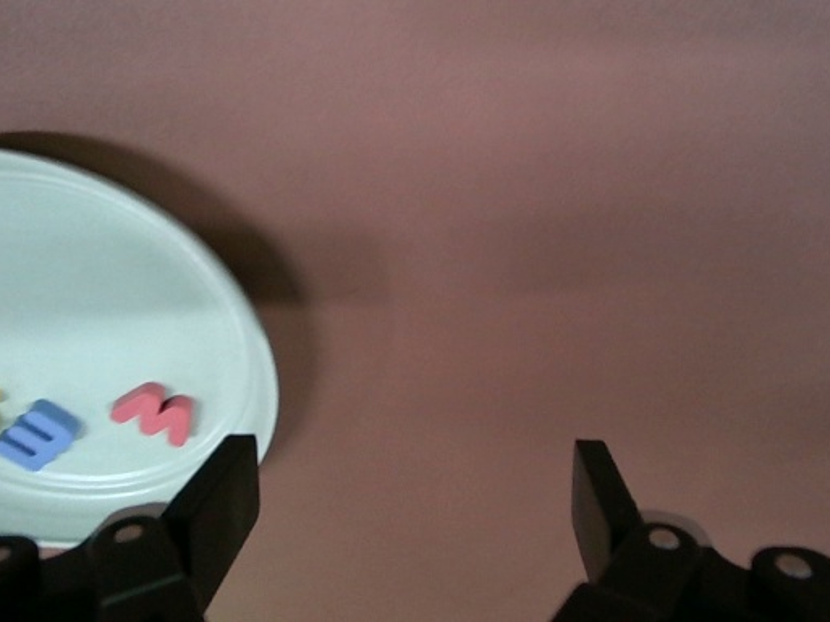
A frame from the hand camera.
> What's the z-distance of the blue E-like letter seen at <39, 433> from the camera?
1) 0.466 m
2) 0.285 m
2
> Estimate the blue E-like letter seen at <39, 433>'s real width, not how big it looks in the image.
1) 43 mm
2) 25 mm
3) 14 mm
2
